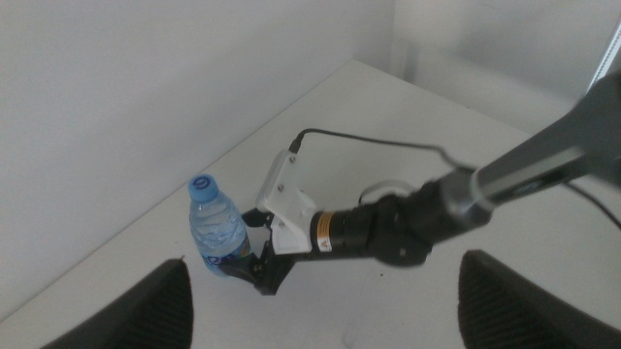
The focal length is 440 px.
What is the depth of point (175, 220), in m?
0.704
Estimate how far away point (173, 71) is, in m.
0.620
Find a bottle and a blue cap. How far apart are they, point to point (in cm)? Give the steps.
Bottle: pixel (216, 222), depth ≈ 52.4 cm
Blue cap: pixel (201, 185), depth ≈ 48.9 cm
Difference across the image ≈ 4.6 cm
Depth difference = 52.4 - 48.9 = 3.5 cm
Total distance = sqrt(difference across the image^2 + depth difference^2) = sqrt(4.6^2 + 3.5^2) = 5.8 cm
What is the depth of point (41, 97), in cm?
50.3
